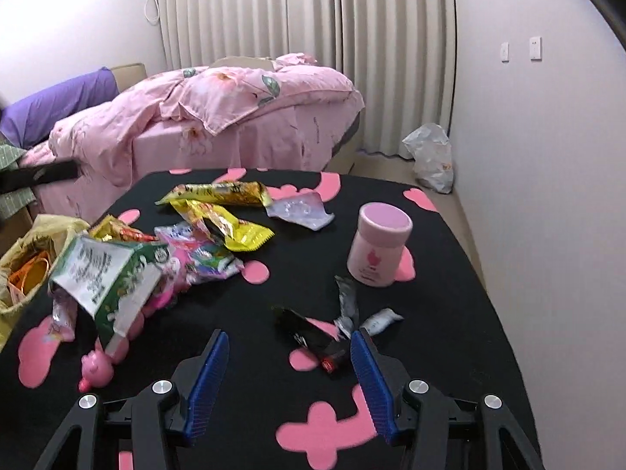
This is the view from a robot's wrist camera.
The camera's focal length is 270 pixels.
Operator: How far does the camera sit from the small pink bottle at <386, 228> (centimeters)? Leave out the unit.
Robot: 21.7
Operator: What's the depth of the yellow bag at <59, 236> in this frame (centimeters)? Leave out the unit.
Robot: 34.5
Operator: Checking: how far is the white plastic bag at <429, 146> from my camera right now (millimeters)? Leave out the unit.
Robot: 1410
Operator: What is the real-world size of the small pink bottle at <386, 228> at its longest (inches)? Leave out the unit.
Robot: 3.2
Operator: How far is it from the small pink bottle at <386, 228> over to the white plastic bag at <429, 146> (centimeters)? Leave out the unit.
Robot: 162.6
